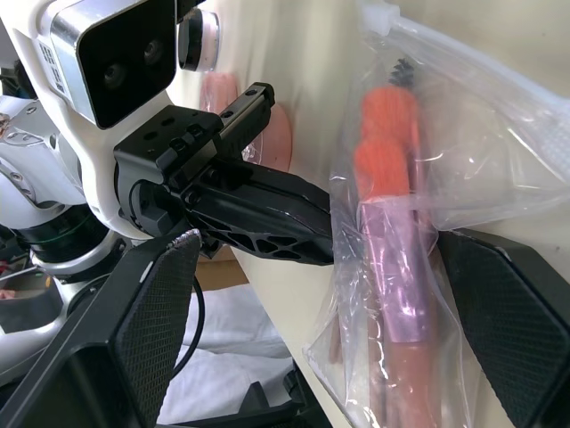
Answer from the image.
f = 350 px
Question: How far does the pouch near (401, 223) lie from the point of view of this shot? Tell me briefly.
Answer: It's roughly 92 mm from the lens.

Question: What's the spatial distance between point (509, 383) and the pale pink disc near (279, 135)? Tell me briefly.
Answer: I get 142 mm.

Question: How far is the pale pink disc near (279, 135) from me, looking through this camera? Tell me briefly.
Answer: It's 180 mm away.

Question: Give me the range from the camera to point (289, 207). Tell me briefly.
Answer: Estimated at 115 mm.

Question: Say how much deeper point (78, 301) sits than point (509, 383). Tell me briefly.
Answer: Point (78, 301) is farther by 208 mm.

Question: 300 mm: is point (293, 161) farther than that from the camera?
Answer: nope

